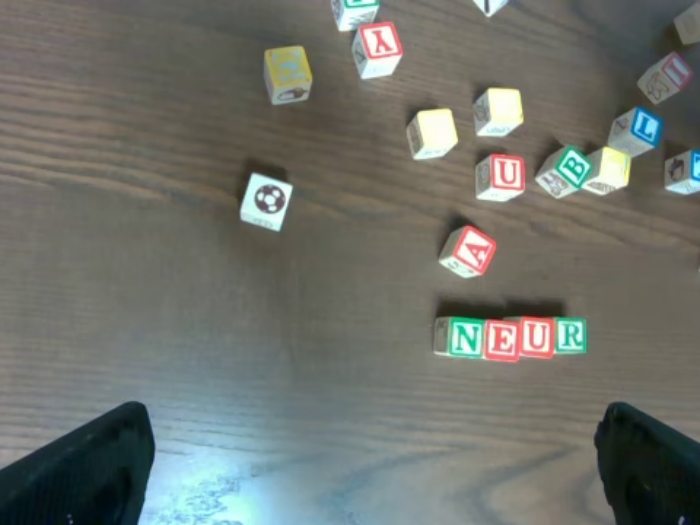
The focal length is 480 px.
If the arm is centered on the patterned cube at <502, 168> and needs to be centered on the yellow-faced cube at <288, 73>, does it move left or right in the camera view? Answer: left
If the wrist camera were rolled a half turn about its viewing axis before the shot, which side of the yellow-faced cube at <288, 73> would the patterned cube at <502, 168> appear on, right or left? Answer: left
